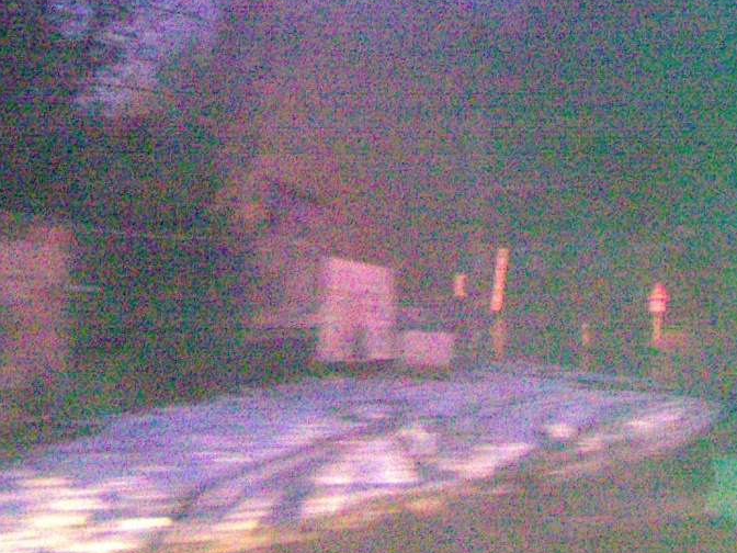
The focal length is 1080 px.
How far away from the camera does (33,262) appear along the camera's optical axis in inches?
381

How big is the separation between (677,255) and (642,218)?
2371 mm

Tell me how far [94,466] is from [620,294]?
41286 millimetres

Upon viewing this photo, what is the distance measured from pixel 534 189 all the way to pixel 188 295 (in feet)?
152

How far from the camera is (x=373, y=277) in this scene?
1934 cm

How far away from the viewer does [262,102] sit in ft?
75.6

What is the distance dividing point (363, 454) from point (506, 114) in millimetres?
15808

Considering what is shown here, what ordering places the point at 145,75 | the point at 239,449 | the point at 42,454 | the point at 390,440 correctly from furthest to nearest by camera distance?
the point at 145,75 > the point at 390,440 > the point at 239,449 > the point at 42,454

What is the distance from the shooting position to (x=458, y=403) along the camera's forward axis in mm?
13936

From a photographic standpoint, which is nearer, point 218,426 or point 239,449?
point 239,449

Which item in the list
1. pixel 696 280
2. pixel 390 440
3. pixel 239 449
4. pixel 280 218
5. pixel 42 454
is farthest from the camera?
pixel 696 280

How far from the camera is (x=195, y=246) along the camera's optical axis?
1363cm

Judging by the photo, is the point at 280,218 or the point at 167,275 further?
the point at 280,218

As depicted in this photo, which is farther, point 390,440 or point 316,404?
point 316,404

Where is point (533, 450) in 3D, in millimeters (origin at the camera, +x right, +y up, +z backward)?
(1513, -1529, -9766)

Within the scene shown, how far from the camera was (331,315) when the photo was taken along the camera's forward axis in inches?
683

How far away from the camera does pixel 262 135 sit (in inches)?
968

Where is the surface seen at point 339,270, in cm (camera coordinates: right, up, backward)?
(-46, 9, -1776)

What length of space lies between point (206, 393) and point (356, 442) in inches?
139

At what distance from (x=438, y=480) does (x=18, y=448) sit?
10.4ft

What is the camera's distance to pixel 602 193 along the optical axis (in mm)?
49808

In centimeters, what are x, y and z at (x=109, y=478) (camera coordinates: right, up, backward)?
(-172, -130, -728)

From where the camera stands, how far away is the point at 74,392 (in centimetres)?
1116
